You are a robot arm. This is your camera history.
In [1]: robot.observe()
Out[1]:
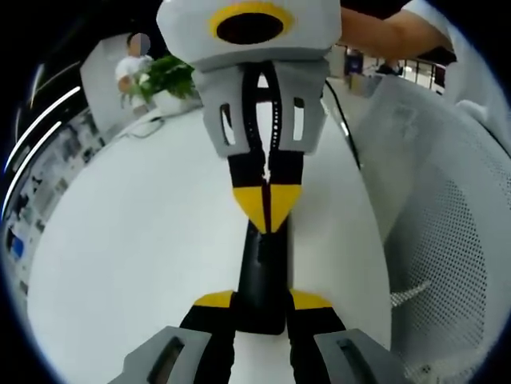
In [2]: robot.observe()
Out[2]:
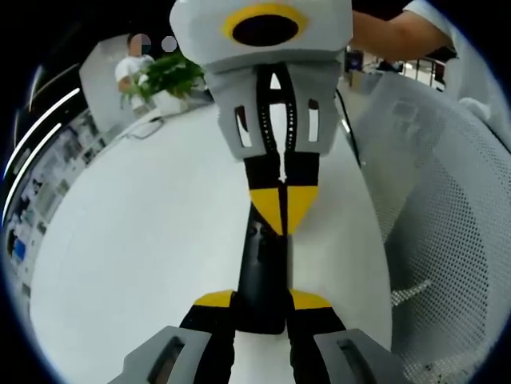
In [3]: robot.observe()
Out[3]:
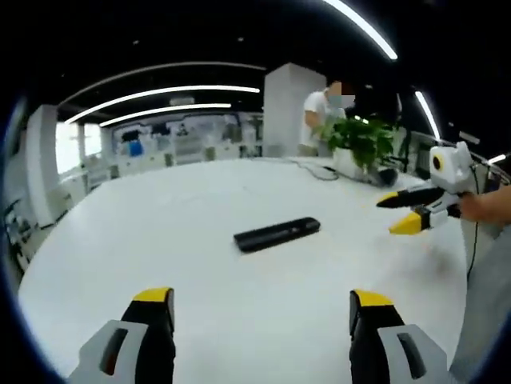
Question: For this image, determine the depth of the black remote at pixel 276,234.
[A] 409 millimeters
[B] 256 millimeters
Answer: B

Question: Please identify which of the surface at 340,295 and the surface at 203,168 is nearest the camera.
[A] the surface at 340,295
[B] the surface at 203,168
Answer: A

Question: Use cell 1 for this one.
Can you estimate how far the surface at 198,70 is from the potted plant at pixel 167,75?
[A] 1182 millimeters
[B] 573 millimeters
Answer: B

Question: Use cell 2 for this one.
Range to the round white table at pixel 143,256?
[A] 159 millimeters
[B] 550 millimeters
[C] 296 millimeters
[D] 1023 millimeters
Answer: A

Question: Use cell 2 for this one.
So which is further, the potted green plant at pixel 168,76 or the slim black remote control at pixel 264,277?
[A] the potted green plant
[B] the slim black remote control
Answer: A

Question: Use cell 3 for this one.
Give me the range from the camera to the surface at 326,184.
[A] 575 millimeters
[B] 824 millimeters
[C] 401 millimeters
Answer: A

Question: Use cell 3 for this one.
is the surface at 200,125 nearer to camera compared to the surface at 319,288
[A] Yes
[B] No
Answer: B

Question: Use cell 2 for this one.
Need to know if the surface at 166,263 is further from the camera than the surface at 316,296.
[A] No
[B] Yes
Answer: B

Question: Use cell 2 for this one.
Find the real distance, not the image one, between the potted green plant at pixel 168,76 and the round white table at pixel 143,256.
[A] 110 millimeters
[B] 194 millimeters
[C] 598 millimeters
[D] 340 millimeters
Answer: C

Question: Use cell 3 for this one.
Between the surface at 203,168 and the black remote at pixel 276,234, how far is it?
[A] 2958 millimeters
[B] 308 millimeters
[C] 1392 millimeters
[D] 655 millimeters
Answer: D

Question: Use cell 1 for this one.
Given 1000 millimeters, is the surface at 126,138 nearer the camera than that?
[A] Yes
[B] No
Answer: A

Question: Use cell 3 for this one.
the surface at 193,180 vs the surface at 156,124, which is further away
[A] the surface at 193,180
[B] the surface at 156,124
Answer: B

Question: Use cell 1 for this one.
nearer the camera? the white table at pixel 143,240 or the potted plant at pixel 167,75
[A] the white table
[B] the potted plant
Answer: A

